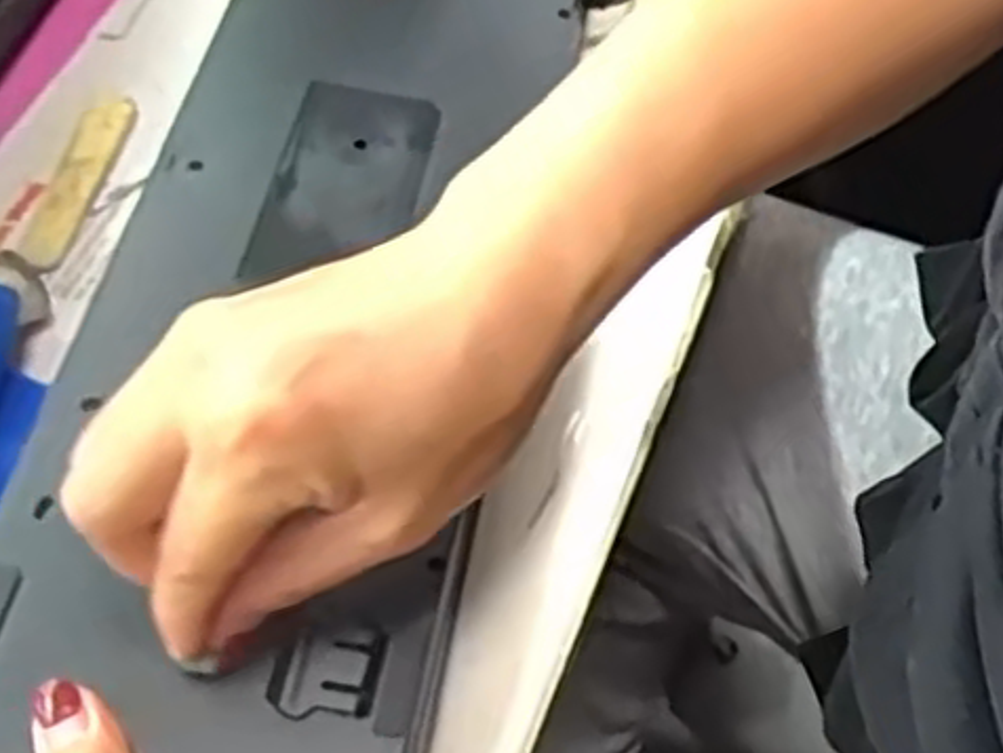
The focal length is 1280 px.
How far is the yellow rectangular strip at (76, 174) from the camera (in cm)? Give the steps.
Edges: (123, 97), (34, 272)
Actual span ≈ 7.9 cm
Apparent span = √((123 - 34)² + (272 - 97)²) = 196 px
Depth = focal length × actual span / apparent span = 1280 × 7.9 / 196 = 51.6 cm
